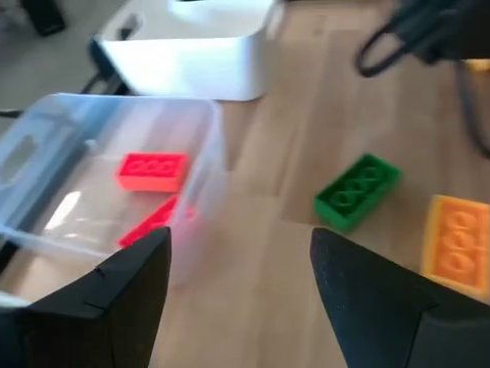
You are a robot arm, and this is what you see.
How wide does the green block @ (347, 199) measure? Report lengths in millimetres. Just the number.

33

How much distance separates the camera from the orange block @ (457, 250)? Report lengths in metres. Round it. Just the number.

0.21

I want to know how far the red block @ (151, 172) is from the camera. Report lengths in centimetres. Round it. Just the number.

31

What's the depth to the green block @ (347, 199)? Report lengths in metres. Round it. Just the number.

0.25

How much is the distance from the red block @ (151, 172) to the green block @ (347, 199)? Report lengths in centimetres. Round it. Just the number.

17

